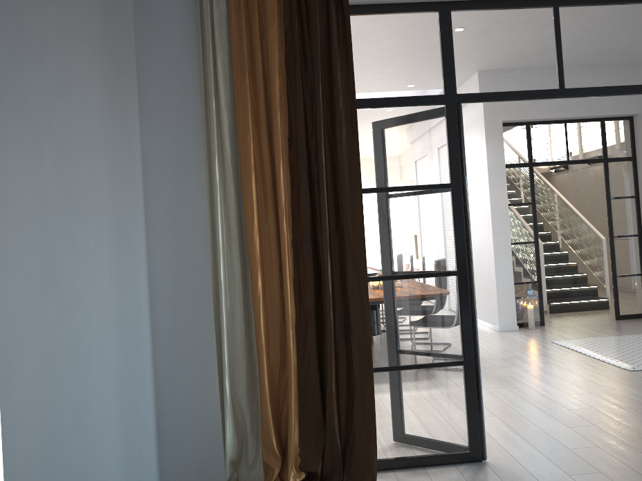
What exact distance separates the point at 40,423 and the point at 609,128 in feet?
26.9

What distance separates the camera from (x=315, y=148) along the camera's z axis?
10.7 ft

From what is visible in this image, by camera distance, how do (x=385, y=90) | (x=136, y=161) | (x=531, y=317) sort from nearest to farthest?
1. (x=136, y=161)
2. (x=385, y=90)
3. (x=531, y=317)

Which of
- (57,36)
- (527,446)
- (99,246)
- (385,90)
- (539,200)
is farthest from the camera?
(539,200)

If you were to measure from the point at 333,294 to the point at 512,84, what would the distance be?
5.47ft

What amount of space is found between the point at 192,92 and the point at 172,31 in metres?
0.35

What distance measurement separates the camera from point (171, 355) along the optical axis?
327 cm

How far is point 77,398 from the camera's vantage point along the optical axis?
6.74 feet

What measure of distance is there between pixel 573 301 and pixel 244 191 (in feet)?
24.0

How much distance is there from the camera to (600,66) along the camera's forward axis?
12.0 ft

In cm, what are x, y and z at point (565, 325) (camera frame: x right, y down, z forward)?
(317, 111, 800)

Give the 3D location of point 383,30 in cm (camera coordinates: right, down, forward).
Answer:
(37, -123, 356)

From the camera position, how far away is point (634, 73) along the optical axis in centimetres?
367

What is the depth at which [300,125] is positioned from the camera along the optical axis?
3207mm

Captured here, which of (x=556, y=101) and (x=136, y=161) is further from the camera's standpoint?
(x=556, y=101)

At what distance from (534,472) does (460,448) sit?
0.41m

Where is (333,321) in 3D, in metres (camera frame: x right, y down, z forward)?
(0.06, 0.42, 3.16)

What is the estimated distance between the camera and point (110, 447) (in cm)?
240

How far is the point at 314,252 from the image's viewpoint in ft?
10.6

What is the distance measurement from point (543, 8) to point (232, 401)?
114 inches

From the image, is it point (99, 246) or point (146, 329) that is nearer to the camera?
point (99, 246)

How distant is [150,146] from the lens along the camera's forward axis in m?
3.25

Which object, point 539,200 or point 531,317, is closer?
point 531,317
